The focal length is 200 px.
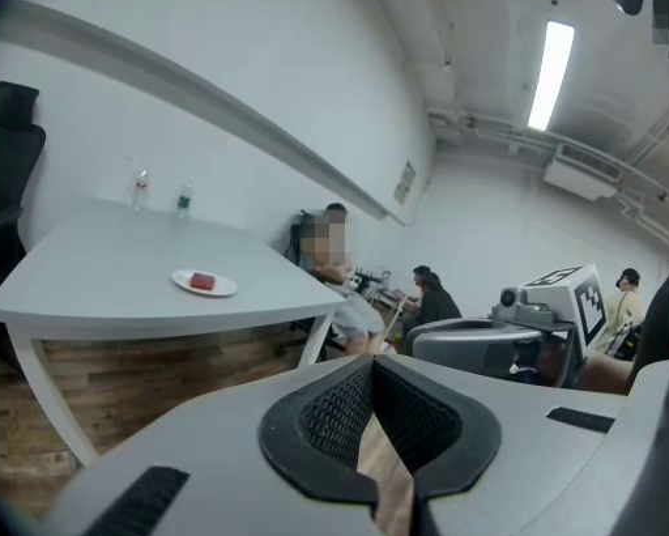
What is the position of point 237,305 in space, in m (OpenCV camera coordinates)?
(-0.250, 0.095, 0.492)

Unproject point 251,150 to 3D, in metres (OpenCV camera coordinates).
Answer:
(-0.573, -0.763, 1.178)

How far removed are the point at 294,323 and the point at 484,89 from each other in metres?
3.242

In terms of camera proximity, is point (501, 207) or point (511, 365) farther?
point (501, 207)

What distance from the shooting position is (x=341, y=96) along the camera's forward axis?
49.47 inches

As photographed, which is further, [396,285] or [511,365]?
[396,285]

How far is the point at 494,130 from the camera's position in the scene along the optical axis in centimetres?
178.8

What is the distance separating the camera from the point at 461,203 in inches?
101.34

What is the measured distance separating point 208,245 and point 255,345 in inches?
35.93

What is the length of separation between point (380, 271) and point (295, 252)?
5.982ft

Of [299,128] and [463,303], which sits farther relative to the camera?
[463,303]

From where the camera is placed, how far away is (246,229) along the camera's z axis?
1.411 meters

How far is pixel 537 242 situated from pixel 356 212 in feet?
8.529

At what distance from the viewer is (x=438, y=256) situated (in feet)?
9.041

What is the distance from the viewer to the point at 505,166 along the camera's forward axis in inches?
84.56

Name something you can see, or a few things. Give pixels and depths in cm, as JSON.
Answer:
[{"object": "plate", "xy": [222, 288], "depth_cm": 53.2}]

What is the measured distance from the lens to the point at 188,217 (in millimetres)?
1068

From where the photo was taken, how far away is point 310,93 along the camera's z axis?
1099mm
